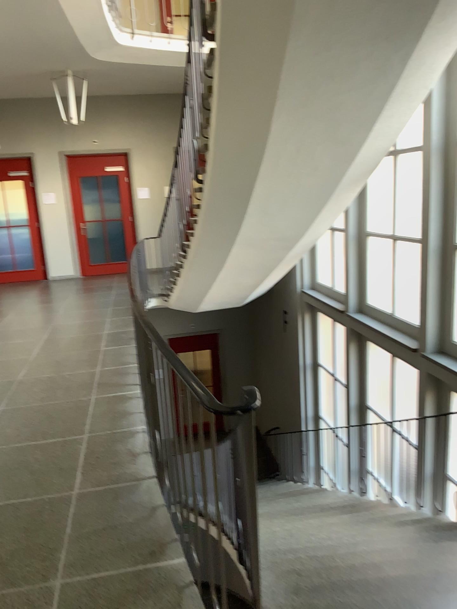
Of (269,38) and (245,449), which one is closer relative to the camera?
(245,449)

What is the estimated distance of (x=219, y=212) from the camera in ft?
15.4

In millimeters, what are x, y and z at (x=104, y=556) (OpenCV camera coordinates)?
(-544, 1108, 2213)

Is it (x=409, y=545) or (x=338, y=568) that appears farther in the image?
(x=409, y=545)

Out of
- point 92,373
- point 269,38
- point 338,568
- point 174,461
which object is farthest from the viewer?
point 92,373

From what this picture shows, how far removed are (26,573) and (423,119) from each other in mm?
4309

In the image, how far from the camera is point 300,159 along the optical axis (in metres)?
4.00

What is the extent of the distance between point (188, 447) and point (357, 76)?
2.51m

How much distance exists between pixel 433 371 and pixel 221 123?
9.22ft

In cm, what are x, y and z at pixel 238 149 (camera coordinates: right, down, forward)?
(7, -116, 387)

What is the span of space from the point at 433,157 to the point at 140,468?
336 centimetres

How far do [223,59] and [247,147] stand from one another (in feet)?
2.58

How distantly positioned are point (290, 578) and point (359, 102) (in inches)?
114

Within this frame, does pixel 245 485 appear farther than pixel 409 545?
No

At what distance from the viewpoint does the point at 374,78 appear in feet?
10.5

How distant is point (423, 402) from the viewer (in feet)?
15.2

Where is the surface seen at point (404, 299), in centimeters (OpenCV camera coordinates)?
(170, -3, 494)

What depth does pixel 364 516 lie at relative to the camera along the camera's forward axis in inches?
166

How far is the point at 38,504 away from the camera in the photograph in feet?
8.59

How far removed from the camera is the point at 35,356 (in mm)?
4980

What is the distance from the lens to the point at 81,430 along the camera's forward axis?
3432 mm

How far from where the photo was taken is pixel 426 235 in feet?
14.2

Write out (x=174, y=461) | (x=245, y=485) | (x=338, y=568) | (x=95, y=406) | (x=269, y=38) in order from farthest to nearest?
1. (x=95, y=406)
2. (x=269, y=38)
3. (x=338, y=568)
4. (x=174, y=461)
5. (x=245, y=485)
